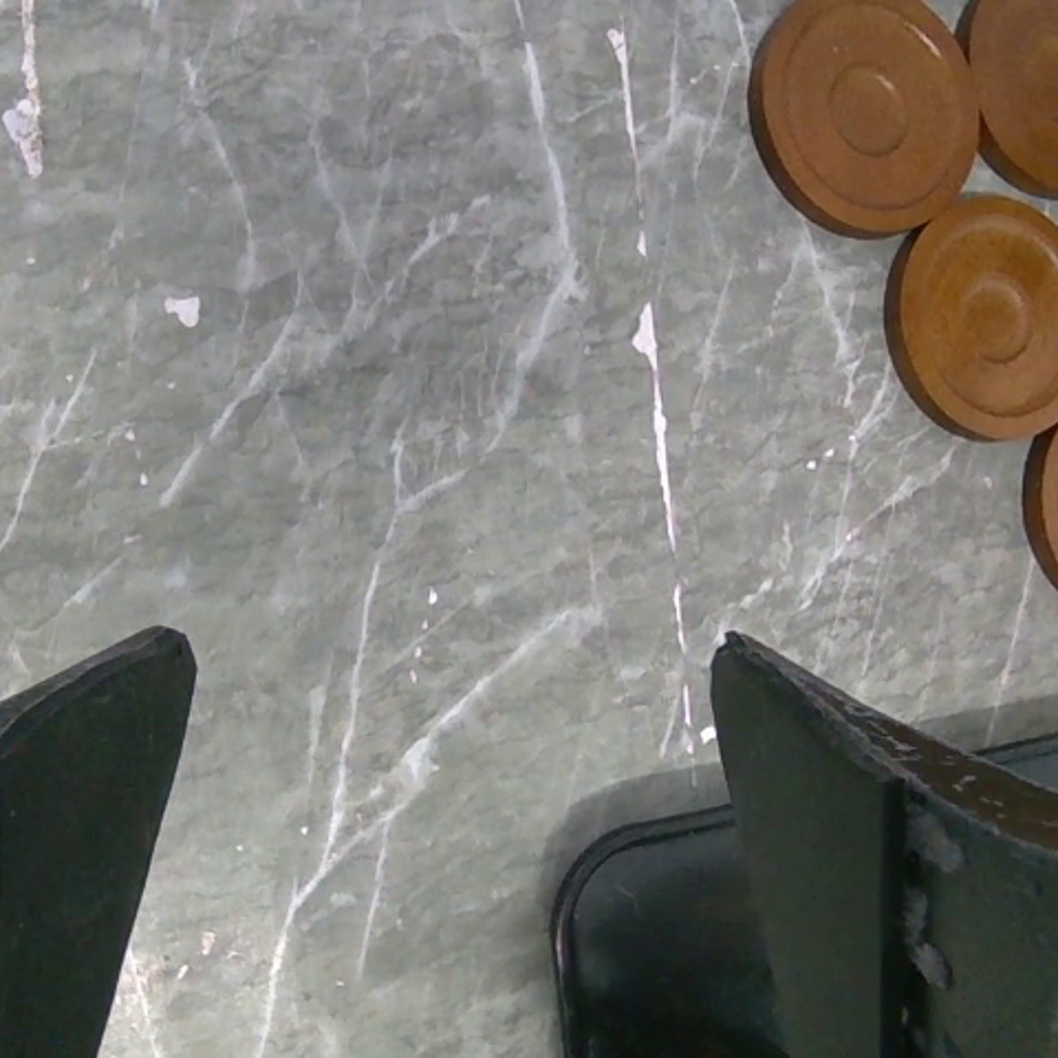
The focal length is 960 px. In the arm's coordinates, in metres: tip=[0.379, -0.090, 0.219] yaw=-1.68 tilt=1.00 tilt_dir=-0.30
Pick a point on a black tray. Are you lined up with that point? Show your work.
Black tray: at (664, 979)
Spot straight below the gripper: (304, 629)
Offset right in the image ≈ 0.146 m
Offset up in the image ≈ -0.138 m
Image right, in the arm's axes = (cos(yaw), sin(yaw)) = (cos(-1.68), sin(-1.68)) = (-0.109, -0.994)
Image up, in the arm's axes = (-sin(yaw), cos(yaw)) = (0.994, -0.109)
Move = offset right · image right + offset up · image up = 0.146 · (-0.109, -0.994) + (-0.138) · (0.994, -0.109) = (-0.153, -0.130) m
Target = tip + move = (0.379, -0.090) + (-0.153, -0.130) = (0.226, -0.220) m
Distance to move = √((-0.153)² + (-0.130)²) = 0.201 m
Lined up (within 0.02 m)? 0.201 ≥ 0.02, so no
